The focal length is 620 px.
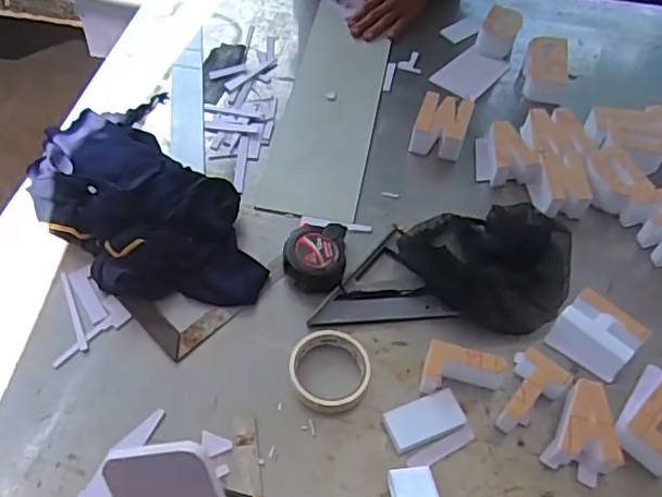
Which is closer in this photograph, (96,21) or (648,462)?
(648,462)

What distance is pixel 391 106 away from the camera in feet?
3.25

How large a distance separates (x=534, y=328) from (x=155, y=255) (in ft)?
1.55

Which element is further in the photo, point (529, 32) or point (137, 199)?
point (529, 32)

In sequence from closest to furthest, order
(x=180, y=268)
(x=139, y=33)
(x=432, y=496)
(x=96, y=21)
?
(x=432, y=496), (x=180, y=268), (x=139, y=33), (x=96, y=21)

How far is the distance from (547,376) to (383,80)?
0.56m

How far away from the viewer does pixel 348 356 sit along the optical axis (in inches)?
28.65

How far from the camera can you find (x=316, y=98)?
0.99m

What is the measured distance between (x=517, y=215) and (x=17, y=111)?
1.92 metres

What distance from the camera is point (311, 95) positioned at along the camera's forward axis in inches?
38.99

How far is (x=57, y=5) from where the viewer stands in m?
2.38

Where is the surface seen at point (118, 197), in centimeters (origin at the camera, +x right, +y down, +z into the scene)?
(-26.8, -6.4, 76.2)

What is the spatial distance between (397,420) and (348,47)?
65.8 centimetres

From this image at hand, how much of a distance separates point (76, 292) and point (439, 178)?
1.736 feet

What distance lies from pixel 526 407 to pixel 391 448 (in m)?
0.15

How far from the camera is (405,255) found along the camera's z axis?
788 mm

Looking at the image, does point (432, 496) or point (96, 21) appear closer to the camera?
point (432, 496)

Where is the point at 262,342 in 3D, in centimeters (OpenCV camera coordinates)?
(-8.0, 11.1, 72.1)

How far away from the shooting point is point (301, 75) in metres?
1.02

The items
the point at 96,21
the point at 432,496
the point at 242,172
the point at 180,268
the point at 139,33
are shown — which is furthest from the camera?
the point at 96,21

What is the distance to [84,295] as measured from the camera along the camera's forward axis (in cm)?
76.2

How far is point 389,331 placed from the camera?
2.472ft

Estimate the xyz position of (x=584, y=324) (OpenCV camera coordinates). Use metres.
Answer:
(0.292, 0.088, 0.734)
